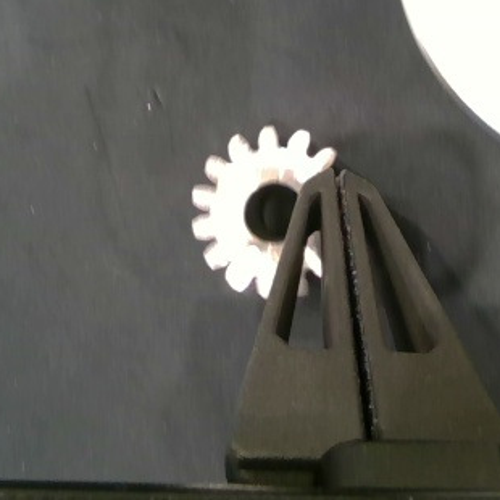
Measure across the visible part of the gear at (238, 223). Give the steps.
Physical size ≈ 4.1 cm
Opposite edges: (217, 268), (278, 143)
Apparent size = √((278 - 217)² + (268 - 143)²) = 139 px
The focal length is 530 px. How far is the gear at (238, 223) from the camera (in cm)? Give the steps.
Distance from the camera = focal length × physical size / apparent size = 530 × 4.1 / 139 = 15.6 cm
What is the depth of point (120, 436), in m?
0.162
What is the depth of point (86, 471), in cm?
16.4
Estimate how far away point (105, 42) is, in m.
0.157
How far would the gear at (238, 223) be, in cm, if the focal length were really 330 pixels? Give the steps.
Distance from the camera = focal length × physical size / apparent size = 330 × 4.1 / 139 = 9.7 cm
